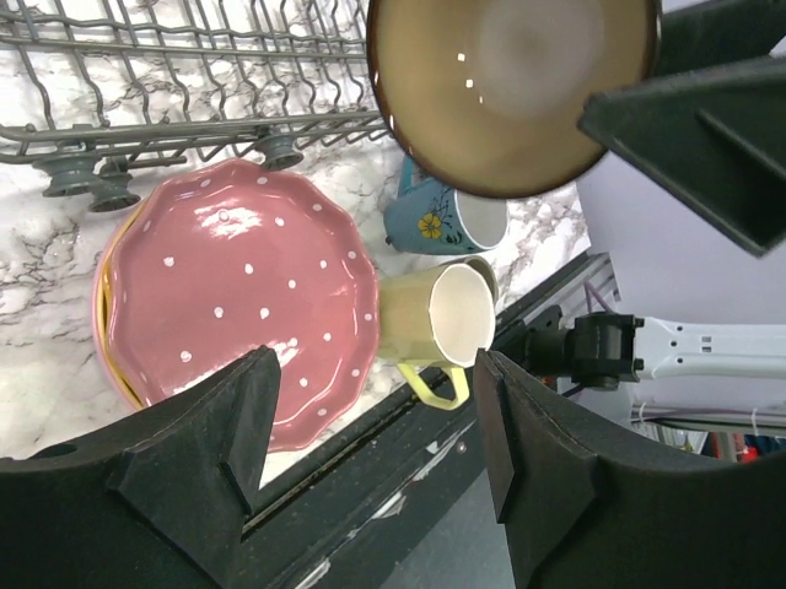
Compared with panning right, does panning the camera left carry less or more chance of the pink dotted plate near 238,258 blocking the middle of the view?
More.
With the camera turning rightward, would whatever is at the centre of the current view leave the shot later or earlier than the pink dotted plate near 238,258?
Later.
